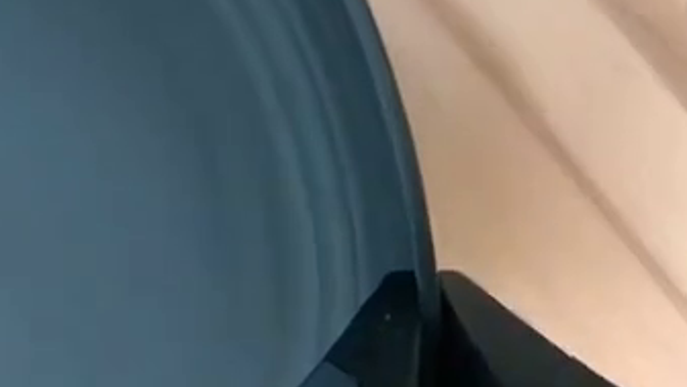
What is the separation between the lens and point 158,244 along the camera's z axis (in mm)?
152

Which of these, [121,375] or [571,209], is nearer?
[121,375]

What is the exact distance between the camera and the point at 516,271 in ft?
0.84

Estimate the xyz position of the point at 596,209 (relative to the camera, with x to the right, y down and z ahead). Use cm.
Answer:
(9.5, 0.6, 24.6)

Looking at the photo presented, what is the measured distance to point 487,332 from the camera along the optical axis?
0.257 ft

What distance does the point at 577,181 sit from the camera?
0.813ft

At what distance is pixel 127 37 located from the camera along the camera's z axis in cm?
14.6

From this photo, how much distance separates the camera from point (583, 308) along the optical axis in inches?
9.80

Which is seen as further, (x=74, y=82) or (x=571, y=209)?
(x=571, y=209)

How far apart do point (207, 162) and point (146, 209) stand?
0.066ft

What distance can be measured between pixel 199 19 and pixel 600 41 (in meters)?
0.17

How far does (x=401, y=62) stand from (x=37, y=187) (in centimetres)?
15.0

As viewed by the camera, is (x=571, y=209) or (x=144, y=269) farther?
(x=571, y=209)

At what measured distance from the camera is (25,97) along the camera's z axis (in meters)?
0.16

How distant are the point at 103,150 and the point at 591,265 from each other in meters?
0.18

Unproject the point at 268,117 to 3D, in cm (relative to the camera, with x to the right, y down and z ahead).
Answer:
(-1.5, -1.6, 13.7)

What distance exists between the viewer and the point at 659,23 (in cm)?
23.8

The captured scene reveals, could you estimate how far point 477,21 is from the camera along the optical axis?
25.6 centimetres

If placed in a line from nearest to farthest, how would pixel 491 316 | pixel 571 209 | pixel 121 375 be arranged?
pixel 491 316, pixel 121 375, pixel 571 209

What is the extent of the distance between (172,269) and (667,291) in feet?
0.60

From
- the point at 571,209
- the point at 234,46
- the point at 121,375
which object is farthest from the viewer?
the point at 571,209

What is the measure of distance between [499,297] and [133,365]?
14.9 cm

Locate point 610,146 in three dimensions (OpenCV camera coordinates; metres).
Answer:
(0.100, -0.018, 0.244)
